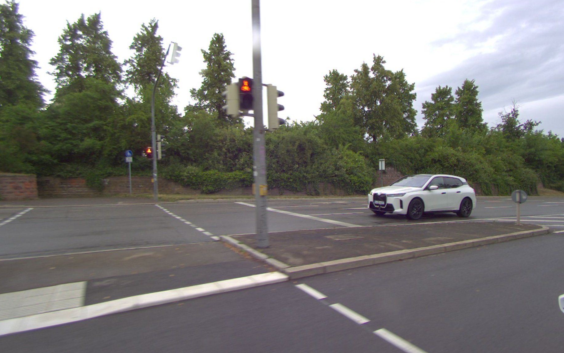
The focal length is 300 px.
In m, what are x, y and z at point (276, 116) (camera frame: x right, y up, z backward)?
(-0.11, 1.12, -5.95)

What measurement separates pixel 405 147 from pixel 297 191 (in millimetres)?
15081

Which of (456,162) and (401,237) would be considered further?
(456,162)

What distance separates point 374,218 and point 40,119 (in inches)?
867

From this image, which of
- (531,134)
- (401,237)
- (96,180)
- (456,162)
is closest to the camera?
(401,237)

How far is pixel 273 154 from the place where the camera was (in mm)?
22626

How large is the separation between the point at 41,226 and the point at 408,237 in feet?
29.9

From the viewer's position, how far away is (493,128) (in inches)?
1406

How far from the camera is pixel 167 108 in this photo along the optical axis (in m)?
22.2

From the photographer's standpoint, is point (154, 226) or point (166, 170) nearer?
point (154, 226)

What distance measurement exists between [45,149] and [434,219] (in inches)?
897

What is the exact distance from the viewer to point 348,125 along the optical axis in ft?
90.8

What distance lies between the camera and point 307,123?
23.4 m

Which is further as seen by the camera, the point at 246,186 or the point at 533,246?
the point at 246,186

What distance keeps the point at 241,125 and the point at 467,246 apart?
61.2ft

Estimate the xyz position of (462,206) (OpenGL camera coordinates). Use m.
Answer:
(7.42, -1.20, -12.62)

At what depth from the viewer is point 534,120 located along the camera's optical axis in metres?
38.9

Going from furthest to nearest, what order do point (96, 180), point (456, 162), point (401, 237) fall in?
point (456, 162)
point (96, 180)
point (401, 237)

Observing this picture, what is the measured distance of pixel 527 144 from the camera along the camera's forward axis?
3889cm

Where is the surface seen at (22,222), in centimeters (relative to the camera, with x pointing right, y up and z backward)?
(-719, -123, -835)

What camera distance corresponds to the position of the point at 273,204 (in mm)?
14659

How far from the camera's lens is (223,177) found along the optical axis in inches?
821

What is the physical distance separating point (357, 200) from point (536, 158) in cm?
3434
